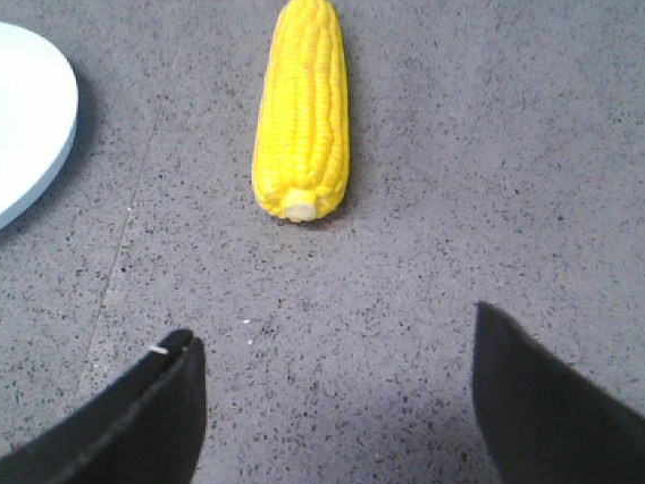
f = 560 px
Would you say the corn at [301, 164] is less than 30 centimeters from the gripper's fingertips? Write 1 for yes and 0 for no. 1
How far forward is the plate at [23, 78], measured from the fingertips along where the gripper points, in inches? 10.6
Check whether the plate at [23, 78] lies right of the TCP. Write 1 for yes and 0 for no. 0
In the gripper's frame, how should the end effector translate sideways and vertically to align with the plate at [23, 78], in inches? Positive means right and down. (-8.0, -1.0)
